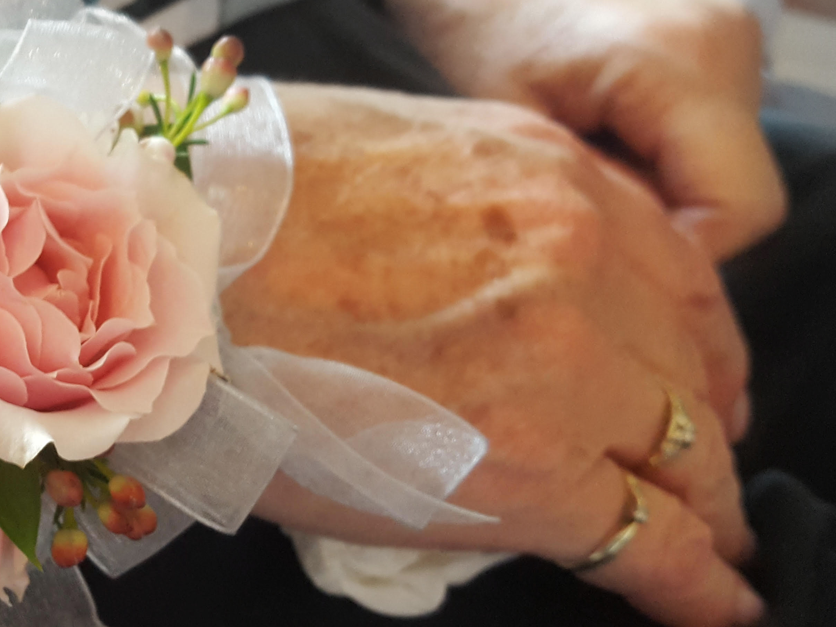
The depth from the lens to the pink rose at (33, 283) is 15 centimeters.
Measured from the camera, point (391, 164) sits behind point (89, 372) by 8 centimeters.
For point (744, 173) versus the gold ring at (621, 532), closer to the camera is the gold ring at (621, 532).
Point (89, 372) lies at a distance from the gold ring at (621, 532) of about 12 centimeters.
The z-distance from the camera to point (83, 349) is 14 centimeters.
